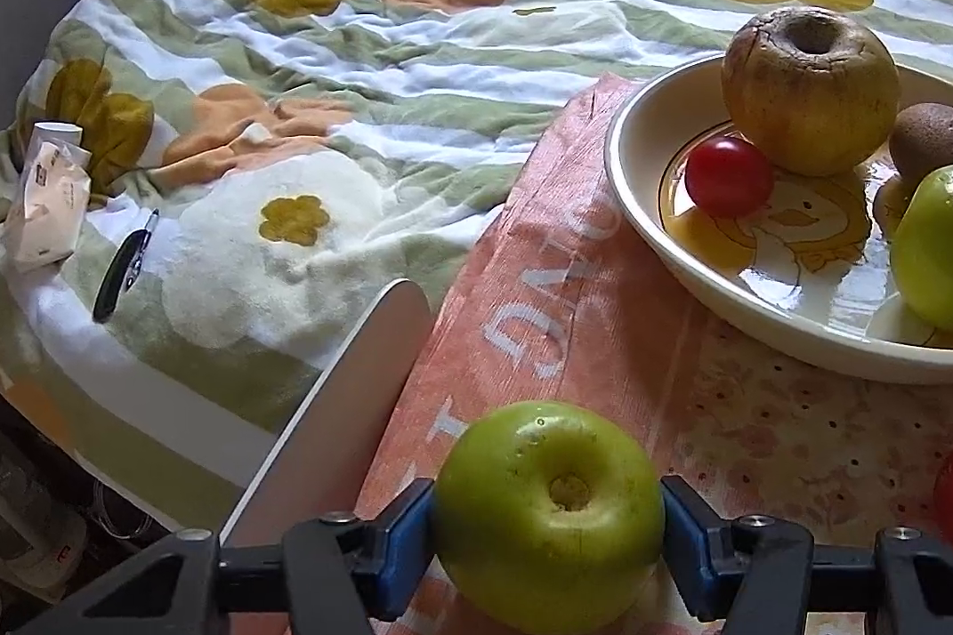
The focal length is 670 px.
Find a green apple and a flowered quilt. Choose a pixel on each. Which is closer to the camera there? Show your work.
Green apple: at (550, 518), depth ~ 12.2 cm
Flowered quilt: at (327, 100), depth ~ 78.7 cm
Compare the depths: 12.2 < 78.7
Closer to the camera: green apple
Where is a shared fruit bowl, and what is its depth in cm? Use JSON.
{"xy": [796, 273], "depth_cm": 21.8}
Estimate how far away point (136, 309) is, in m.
0.541
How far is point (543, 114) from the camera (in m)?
0.706
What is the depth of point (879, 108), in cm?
21.7
